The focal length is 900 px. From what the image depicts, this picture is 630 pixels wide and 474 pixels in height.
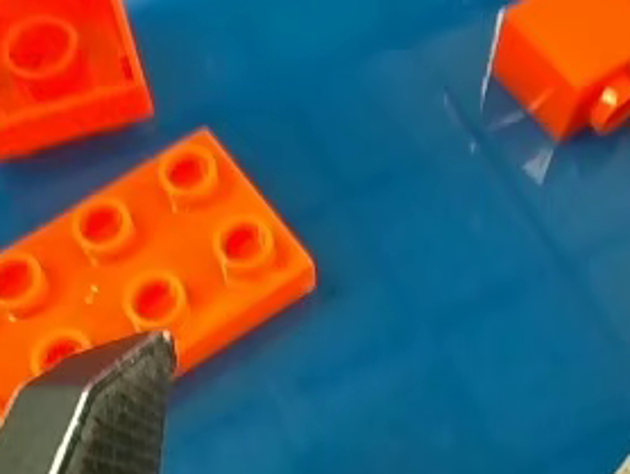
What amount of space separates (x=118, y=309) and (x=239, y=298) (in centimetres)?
1.8

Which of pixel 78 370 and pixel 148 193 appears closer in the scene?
pixel 78 370

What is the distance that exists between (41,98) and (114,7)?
0.066 ft

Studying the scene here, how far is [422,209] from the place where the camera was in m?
0.149

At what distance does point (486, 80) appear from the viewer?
0.163m

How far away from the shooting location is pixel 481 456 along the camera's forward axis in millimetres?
128

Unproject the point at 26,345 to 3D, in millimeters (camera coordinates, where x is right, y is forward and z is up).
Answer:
(-41, 125, -16)

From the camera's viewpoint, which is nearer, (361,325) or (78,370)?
(78,370)

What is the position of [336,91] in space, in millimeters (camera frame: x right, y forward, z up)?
(4, 162, 26)

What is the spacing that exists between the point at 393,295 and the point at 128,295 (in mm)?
41

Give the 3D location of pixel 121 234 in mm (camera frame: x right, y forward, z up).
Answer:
(-28, 130, 0)

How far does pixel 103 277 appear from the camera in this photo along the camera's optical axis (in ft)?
0.429

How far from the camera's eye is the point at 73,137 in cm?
14.8

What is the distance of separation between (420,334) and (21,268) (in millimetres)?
61

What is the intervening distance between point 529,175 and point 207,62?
6.1 cm

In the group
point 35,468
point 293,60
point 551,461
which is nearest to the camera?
point 35,468

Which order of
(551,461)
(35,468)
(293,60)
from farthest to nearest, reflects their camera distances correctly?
(293,60)
(551,461)
(35,468)

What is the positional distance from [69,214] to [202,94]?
3.7 cm

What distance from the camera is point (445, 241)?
0.146m

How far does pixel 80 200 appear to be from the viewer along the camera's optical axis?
147mm

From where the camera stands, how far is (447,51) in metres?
0.166

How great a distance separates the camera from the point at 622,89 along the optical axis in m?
0.153

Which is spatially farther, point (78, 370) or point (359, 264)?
point (359, 264)
